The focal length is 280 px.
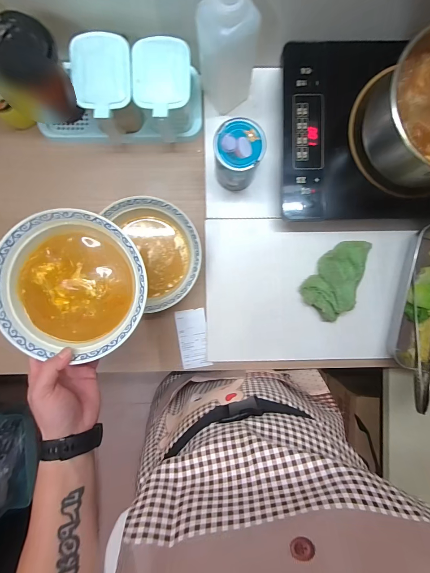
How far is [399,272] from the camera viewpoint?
20.05 inches

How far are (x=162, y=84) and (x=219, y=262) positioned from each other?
11.35 inches

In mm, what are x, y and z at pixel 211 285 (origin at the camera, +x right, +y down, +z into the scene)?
(-5, -3, 526)

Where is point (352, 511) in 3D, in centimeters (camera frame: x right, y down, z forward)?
(11.0, 18.1, 22.6)

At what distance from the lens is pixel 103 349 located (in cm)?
35.5

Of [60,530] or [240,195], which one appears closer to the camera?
[60,530]

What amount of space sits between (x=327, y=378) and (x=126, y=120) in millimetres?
1016

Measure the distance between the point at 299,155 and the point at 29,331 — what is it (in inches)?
18.31

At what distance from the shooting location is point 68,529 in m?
0.318

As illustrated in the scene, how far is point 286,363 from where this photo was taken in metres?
0.559

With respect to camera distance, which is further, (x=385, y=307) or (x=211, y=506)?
(x=385, y=307)

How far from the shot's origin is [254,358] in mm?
544

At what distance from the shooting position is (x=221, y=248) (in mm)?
522

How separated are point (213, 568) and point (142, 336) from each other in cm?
36.5

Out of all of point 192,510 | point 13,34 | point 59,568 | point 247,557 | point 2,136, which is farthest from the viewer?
point 2,136

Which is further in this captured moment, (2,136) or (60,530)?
(2,136)

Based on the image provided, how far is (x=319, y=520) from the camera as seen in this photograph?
0.721ft

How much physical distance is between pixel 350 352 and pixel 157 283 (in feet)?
1.218

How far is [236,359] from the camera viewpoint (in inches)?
21.37

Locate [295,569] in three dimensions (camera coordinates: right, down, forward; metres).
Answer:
(0.055, 0.193, 0.194)

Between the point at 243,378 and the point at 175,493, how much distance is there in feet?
0.716

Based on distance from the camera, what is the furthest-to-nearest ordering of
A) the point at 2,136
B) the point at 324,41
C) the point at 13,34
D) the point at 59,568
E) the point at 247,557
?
the point at 2,136, the point at 324,41, the point at 13,34, the point at 59,568, the point at 247,557

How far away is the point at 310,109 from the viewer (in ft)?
1.474
